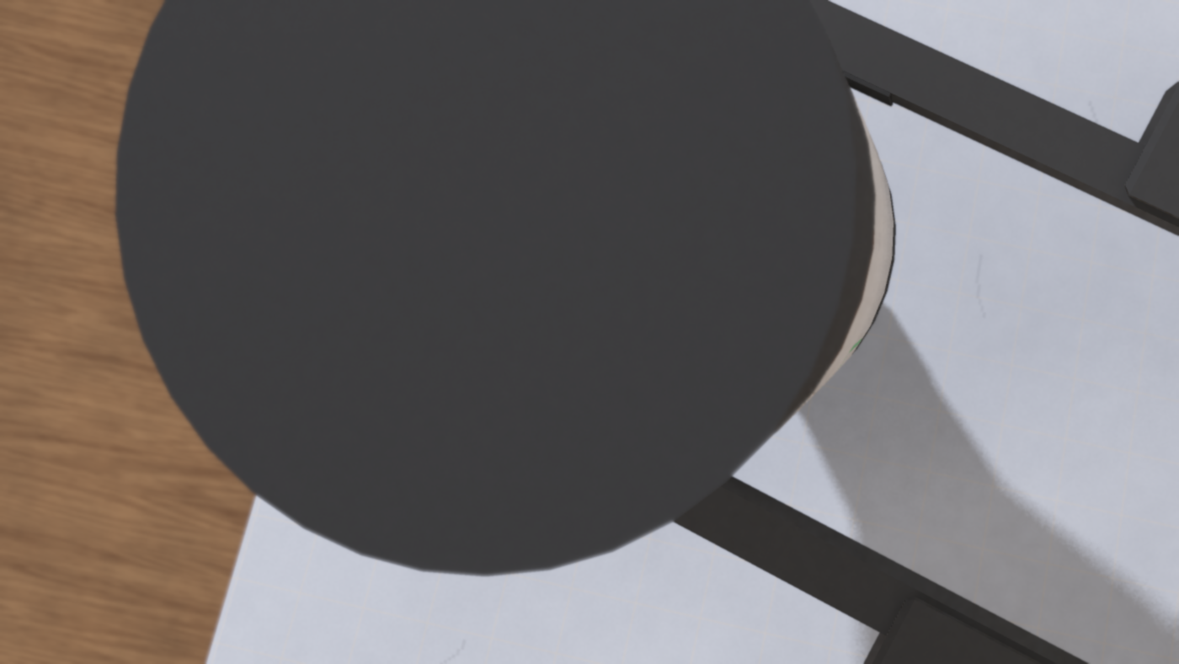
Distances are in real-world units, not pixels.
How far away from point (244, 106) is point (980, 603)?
263 millimetres

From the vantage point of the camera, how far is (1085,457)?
0.357 meters

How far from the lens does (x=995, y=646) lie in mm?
218

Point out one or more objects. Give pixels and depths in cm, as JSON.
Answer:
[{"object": "bottle", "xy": [495, 257], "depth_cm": 12.0}]

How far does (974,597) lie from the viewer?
348mm

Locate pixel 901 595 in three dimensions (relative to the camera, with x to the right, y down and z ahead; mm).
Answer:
(45, 38, 222)

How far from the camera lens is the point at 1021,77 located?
1.264 feet

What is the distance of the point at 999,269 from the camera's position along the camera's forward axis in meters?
0.371

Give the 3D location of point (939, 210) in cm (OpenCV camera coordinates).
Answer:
(8.5, -2.9, 37.5)

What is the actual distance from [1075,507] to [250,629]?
0.619 ft

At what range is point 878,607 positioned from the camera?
0.732ft

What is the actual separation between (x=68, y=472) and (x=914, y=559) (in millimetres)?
960

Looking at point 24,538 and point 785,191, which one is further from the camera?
point 24,538

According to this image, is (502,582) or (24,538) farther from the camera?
(24,538)

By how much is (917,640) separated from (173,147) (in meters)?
0.137

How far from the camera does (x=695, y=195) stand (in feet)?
0.383

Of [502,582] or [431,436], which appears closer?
[431,436]

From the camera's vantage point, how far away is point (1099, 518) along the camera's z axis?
353 mm
